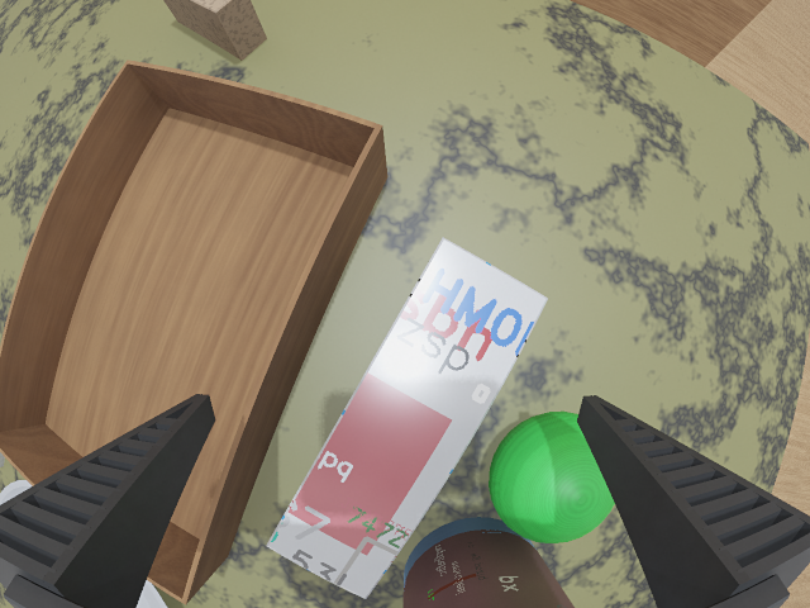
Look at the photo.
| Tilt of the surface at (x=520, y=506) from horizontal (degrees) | 48 |
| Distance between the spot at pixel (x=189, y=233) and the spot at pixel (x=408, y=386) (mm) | 142 |
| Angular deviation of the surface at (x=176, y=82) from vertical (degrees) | 0 |
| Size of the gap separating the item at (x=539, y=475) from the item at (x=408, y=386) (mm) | 19 |
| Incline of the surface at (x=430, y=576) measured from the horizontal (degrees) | 90 |
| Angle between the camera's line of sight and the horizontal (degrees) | 84 |
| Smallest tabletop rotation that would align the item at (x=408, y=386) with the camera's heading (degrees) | 30 |
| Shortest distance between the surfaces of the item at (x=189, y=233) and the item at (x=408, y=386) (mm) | 23 |
